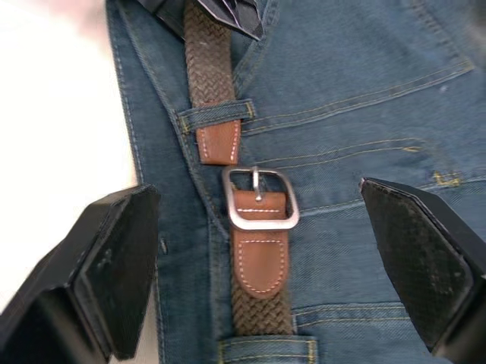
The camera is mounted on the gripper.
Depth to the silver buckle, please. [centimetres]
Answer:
14.2cm.
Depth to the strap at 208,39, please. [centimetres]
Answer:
18.4cm.
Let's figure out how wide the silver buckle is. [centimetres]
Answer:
3.7cm.
